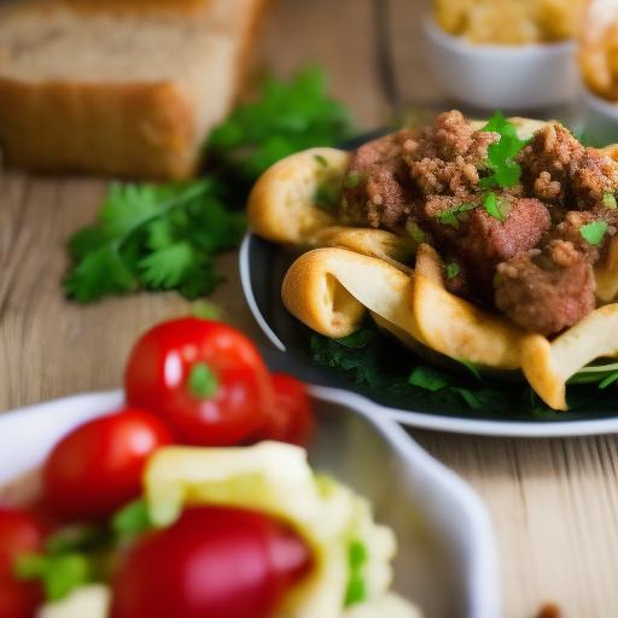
Of the white bowl at (502, 71) and the red cherry tomato at (200, 380), the camera is closer to the red cherry tomato.
The distance from the camera to the parsley sprig at (203, 203) is 48 cm.
The scene depth at the point at (589, 419) is 33 cm.
Between the point at (536, 389) and the point at (105, 280), the one closer to the camera is the point at (536, 389).
In camera coordinates, the point at (100, 350) has a depth of 42 cm.
